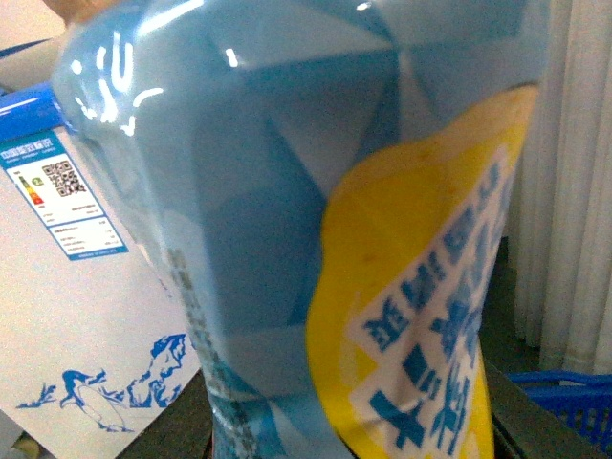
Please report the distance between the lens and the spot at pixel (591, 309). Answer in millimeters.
542 millimeters
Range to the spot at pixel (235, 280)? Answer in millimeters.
54 millimeters
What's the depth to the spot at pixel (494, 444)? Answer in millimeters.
66 millimeters
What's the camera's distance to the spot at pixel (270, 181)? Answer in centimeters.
5.1 centimeters
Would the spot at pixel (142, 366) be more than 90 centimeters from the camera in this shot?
No
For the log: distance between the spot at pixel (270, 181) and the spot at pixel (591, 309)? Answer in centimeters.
65.3 centimeters
